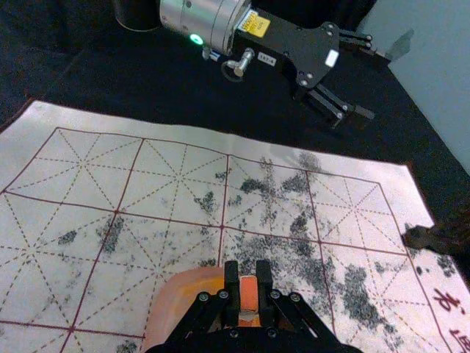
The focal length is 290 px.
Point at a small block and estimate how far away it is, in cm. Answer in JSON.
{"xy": [250, 296], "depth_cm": 15.0}
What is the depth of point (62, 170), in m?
0.286
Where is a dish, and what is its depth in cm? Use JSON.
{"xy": [170, 296], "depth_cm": 21.6}
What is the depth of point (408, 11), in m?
0.603
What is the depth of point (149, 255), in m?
0.245
